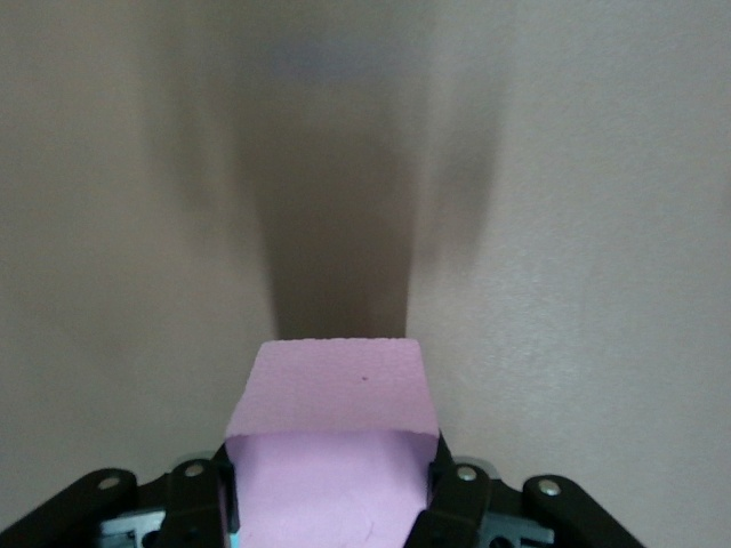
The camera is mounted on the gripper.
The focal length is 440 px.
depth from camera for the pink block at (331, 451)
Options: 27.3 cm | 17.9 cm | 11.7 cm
11.7 cm
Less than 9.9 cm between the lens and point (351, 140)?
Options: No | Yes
No
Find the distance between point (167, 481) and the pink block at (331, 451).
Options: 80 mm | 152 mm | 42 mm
42 mm
